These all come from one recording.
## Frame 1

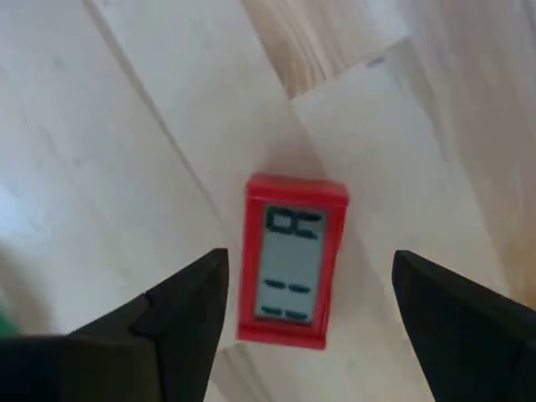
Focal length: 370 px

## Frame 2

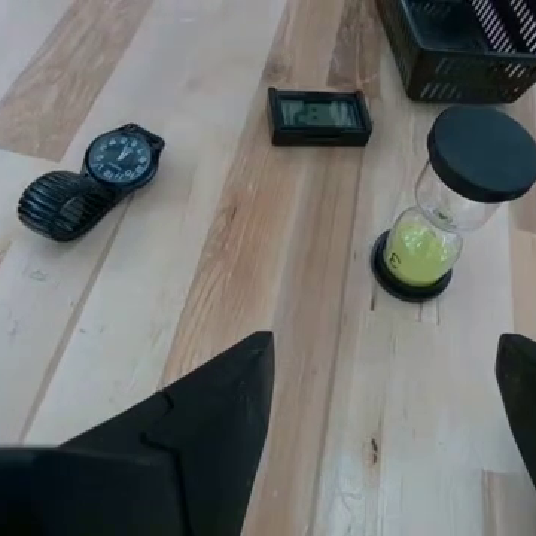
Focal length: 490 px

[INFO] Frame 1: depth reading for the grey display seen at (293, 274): 13 cm
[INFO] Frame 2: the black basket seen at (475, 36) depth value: 40 cm
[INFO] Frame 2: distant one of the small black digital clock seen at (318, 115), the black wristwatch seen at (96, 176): the small black digital clock
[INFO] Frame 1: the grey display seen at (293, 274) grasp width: 2 cm
